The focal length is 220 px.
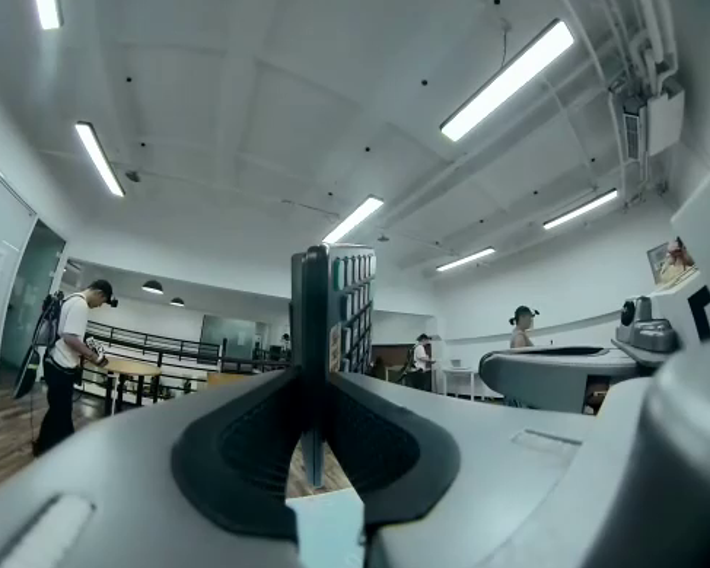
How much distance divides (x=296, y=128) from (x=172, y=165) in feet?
6.667

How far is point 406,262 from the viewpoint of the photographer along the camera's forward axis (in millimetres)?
5681

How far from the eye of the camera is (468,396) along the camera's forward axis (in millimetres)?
5015

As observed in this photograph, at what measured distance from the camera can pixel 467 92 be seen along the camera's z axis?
1.773 m

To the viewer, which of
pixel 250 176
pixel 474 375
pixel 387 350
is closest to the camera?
pixel 250 176

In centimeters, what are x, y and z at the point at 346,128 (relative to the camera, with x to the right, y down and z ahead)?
(-4.3, -185.1, 227.3)

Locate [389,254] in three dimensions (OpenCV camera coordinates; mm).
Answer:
(850, -711, 5300)

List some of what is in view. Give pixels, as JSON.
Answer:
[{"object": "calculator", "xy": [317, 318]}]

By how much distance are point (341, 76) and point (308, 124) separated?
0.712 m

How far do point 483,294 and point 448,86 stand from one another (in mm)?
4663

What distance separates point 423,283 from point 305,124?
16.822 feet

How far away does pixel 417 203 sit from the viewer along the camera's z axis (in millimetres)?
3396

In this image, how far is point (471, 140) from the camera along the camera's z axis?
2.312m

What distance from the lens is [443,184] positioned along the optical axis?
9.827 feet

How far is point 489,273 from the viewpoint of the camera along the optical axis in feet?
16.963

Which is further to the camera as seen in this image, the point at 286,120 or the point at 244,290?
the point at 244,290

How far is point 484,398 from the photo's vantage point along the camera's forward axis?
4.811 meters
